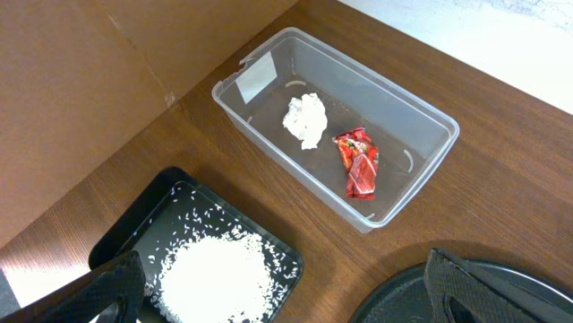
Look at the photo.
**Question:** In terms of the image's left and right, which way does the black bin at (121,242) go to reach the white tissue?
**Answer:** Right.

**Question:** Considering the gripper fingers open to 5.2 centimeters, is the white tissue narrow enough to fit between them?
**Answer:** No.

**Question:** quick one: in the image, would the white tissue go down or up to get to the black bin at (121,242)?
**Answer:** Down.

